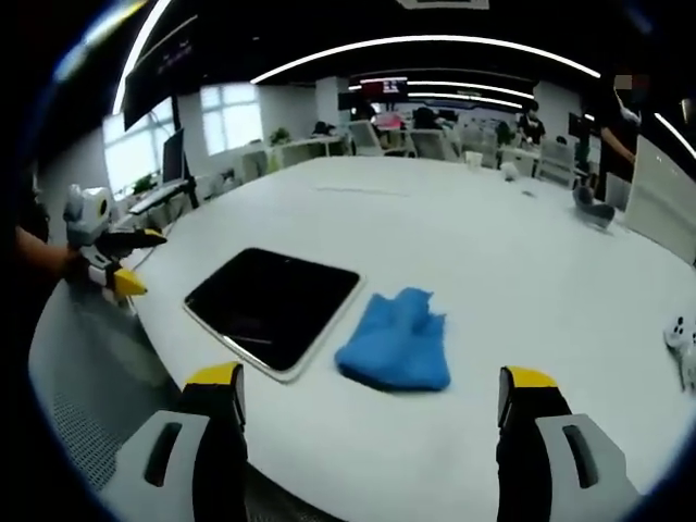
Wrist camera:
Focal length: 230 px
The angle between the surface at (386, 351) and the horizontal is 9°.
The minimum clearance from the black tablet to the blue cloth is 34 millimeters.
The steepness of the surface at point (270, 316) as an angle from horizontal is 0°.
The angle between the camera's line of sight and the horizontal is 34°.
